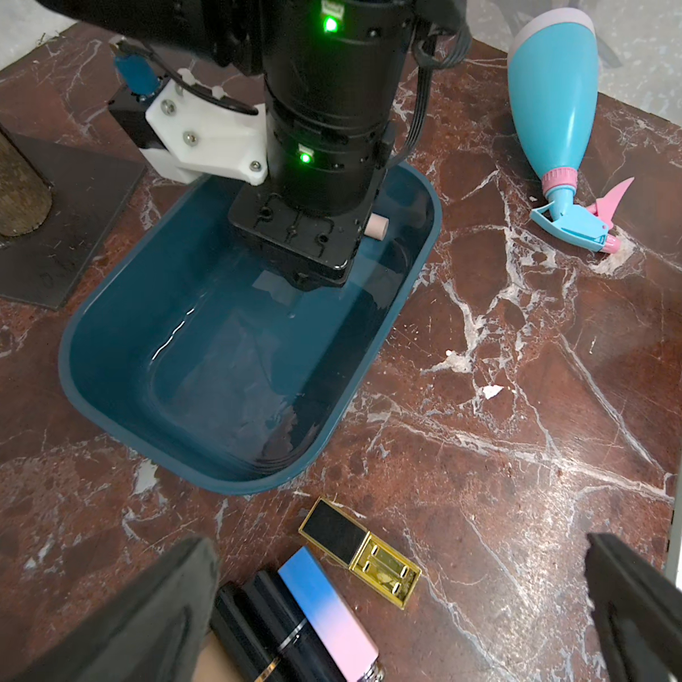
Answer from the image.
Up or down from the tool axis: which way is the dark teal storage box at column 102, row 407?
down
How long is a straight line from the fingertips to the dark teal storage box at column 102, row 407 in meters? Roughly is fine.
about 0.20m
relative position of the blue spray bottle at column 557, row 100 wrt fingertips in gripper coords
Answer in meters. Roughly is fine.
right 0.15m, up 0.11m and forward 0.34m
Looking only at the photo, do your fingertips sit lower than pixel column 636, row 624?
no
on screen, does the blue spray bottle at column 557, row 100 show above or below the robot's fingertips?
above
